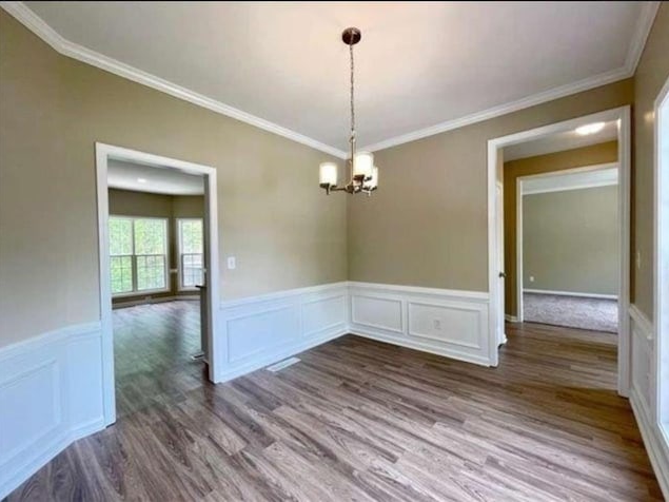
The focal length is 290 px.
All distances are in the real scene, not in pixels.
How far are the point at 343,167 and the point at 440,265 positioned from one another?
2.06 metres

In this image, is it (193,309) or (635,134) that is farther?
(193,309)

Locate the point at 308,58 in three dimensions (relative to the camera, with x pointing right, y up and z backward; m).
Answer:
(-0.19, 1.40, -2.13)

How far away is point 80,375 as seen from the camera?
210 centimetres

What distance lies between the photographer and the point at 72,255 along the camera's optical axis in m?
2.05

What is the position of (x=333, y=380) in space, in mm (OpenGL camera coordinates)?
(-10, -1300, -2943)

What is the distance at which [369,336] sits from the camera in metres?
4.21

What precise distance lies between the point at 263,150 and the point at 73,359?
2516 mm

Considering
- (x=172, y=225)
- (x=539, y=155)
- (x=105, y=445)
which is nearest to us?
(x=105, y=445)

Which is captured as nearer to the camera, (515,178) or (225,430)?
(225,430)

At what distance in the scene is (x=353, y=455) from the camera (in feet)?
6.16

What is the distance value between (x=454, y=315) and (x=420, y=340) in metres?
0.56

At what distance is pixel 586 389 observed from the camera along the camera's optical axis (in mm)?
2634

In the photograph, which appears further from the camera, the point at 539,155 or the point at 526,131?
the point at 539,155

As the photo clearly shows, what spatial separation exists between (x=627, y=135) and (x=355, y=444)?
126 inches

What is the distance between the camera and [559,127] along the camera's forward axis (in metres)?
2.70

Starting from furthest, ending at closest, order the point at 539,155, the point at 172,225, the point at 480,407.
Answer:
the point at 172,225 > the point at 539,155 > the point at 480,407

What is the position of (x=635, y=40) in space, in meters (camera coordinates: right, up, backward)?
(2.03, 1.41, -1.96)

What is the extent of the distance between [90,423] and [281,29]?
9.91 ft

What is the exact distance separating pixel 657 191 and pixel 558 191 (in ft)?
22.7

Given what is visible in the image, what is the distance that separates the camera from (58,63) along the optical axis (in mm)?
1971

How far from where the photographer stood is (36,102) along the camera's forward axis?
184 cm

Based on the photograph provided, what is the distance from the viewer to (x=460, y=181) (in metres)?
3.34
